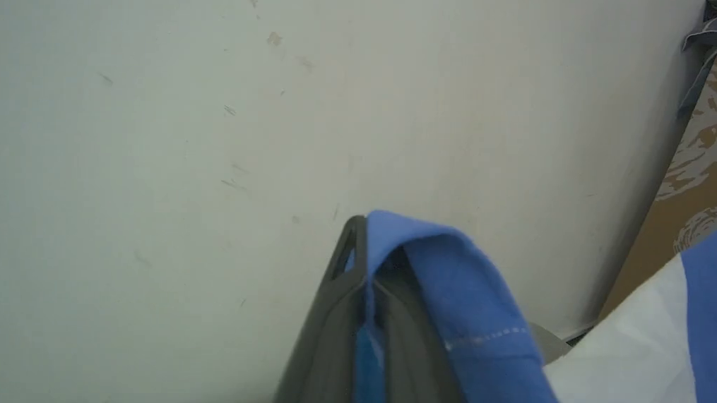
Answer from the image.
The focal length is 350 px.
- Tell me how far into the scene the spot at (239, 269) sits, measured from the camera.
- Roughly 50.9cm.
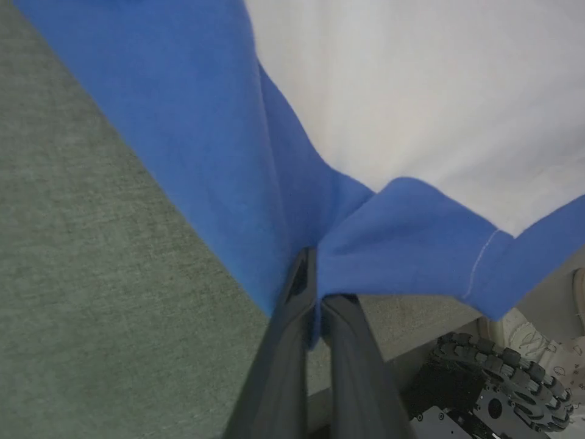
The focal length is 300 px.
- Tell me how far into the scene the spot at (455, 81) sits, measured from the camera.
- Roughly 14.3cm.
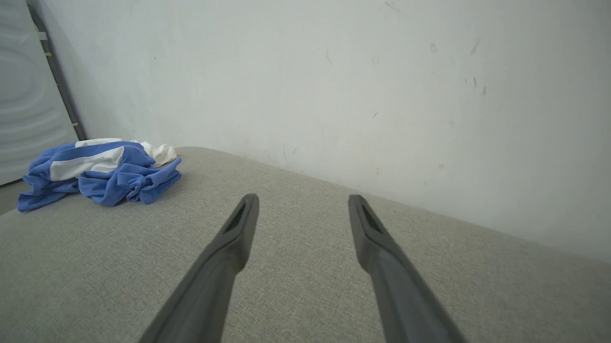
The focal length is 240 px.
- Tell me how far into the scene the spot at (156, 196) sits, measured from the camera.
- Roughly 38.5cm.
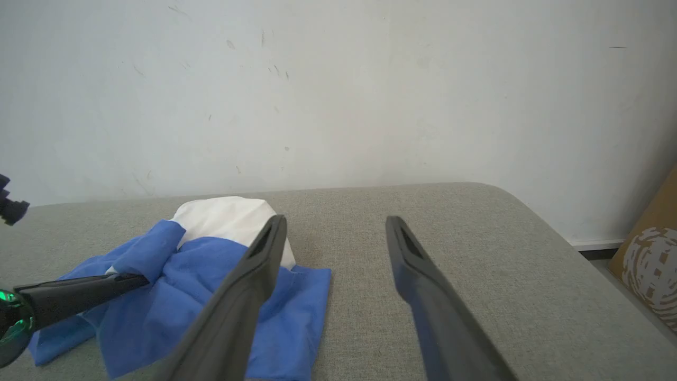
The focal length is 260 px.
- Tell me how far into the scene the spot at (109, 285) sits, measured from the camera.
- Roughly 18.5cm.
